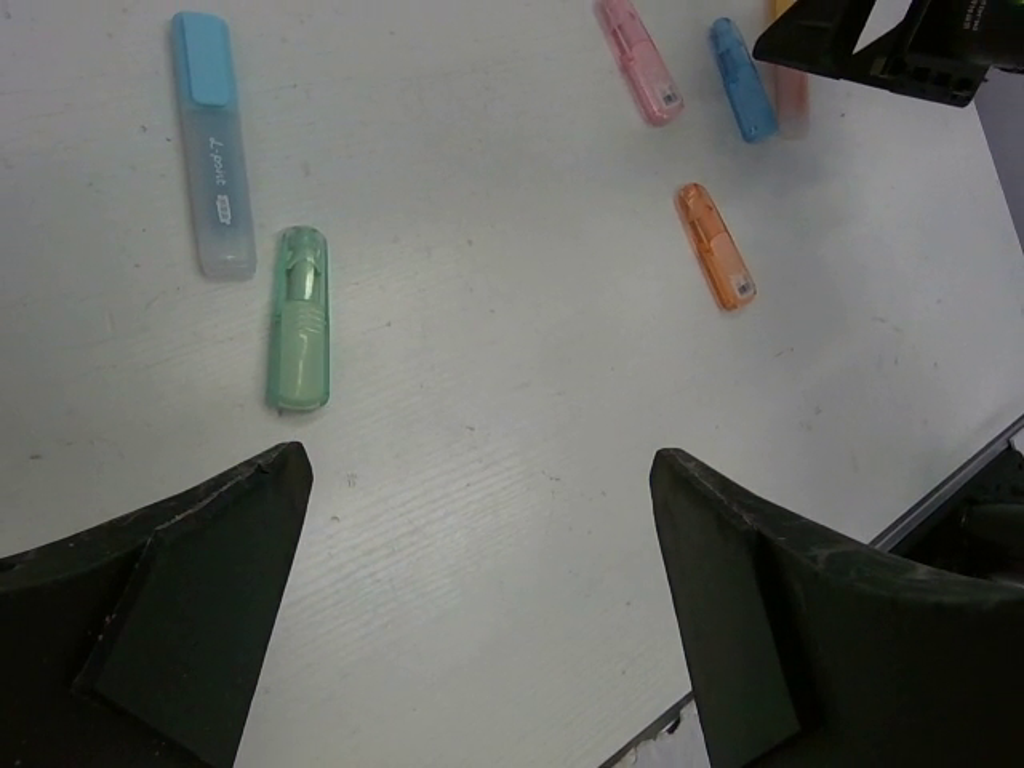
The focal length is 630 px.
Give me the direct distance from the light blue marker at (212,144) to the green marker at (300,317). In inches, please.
About 3.3 in, straight-line.
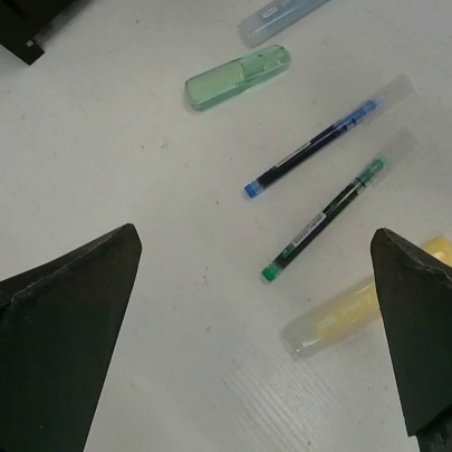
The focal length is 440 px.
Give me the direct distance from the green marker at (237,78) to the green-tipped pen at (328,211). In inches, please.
About 4.9 in, straight-line.
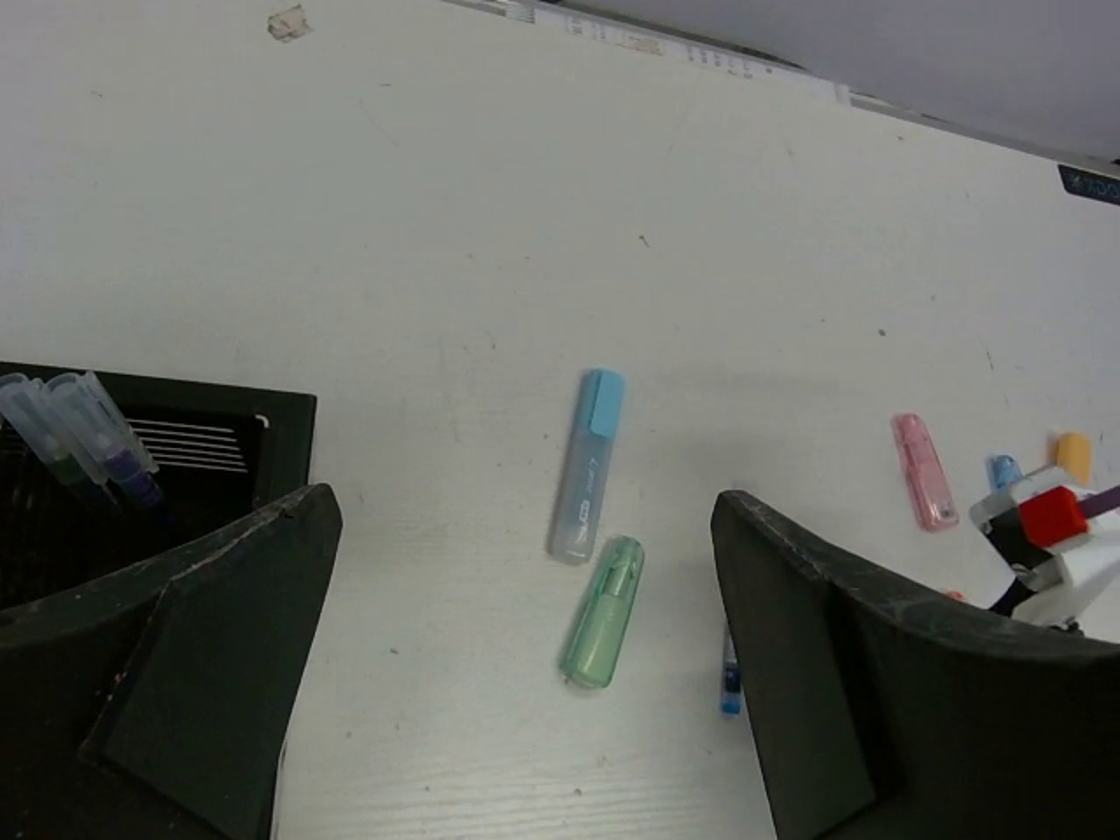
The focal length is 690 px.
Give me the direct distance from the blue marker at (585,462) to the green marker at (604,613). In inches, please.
About 3.4 in, straight-line.
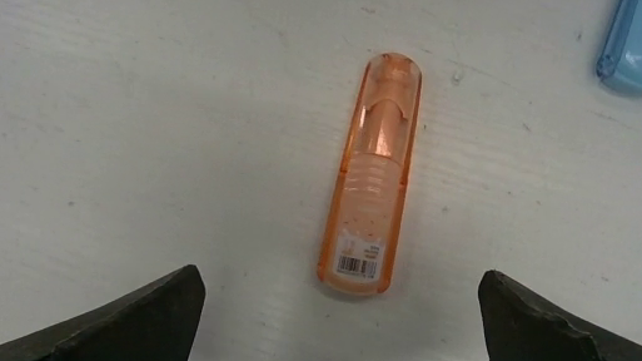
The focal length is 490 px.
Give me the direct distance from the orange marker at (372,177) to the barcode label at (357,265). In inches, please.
About 1.2 in, straight-line.
